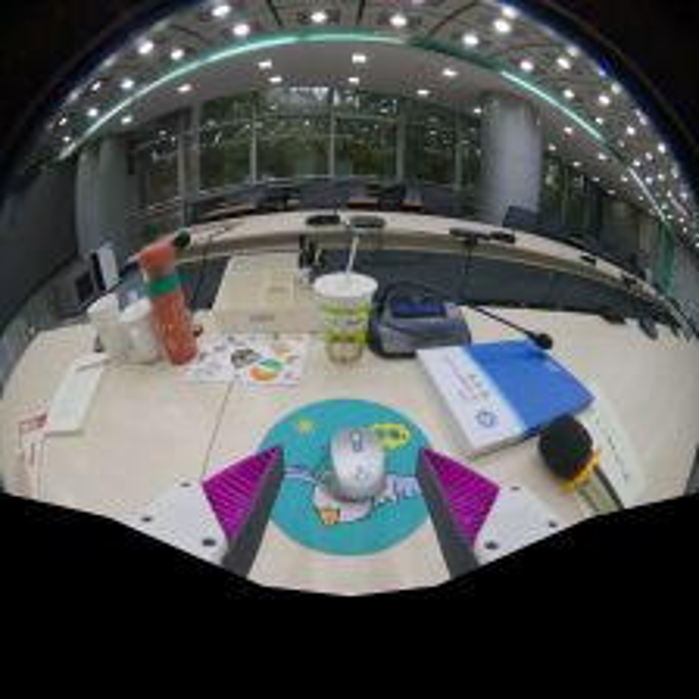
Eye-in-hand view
(1) What distance is the point at (279, 372) from the camera at?
Solution: Close to 1.4 feet.
(2) Find which of the point at (216, 157) and the point at (385, 532) lies farther from the camera.
Solution: I'd go with the point at (216, 157).
(3) Which of the point at (469, 154) and the point at (257, 135) is the camera farther from?
Solution: The farther one is the point at (469, 154).
(4) What's the straight distance from the point at (469, 154) over to the point at (129, 282)?
Solution: Roughly 21.9 feet in a straight line.
